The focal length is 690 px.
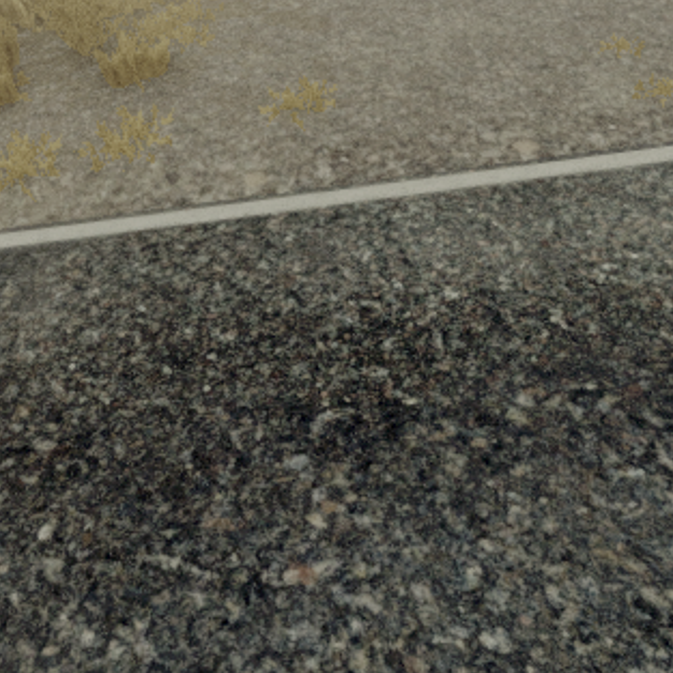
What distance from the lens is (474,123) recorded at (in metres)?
5.40

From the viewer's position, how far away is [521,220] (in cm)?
447

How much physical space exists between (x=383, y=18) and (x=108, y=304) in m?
4.26

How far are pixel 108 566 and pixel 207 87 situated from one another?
4.24 meters

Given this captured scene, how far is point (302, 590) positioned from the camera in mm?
3014

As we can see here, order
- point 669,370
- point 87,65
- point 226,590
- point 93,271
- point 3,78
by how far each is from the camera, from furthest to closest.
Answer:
point 87,65, point 3,78, point 93,271, point 669,370, point 226,590

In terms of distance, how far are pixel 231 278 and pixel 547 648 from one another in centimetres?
236

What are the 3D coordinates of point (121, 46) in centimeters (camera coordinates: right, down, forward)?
(-189, -256, 554)

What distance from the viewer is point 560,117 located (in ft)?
17.9

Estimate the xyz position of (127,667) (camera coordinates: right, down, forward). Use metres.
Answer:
(-0.83, 1.26, 2.80)

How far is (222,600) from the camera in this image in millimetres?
2969

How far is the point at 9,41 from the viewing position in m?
5.89

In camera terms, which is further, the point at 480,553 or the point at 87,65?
the point at 87,65

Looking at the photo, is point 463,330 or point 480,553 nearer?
point 480,553

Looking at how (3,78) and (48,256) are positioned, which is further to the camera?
(3,78)

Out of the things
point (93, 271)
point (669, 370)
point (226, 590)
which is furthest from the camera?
point (93, 271)

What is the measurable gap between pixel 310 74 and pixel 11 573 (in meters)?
4.60

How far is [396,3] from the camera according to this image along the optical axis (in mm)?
6678

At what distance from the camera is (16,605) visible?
291 cm

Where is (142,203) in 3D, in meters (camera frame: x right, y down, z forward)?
(-1.42, -0.98, 4.78)

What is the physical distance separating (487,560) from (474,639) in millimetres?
313

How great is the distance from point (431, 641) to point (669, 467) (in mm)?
1327

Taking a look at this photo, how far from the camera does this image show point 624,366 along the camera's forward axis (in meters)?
3.76
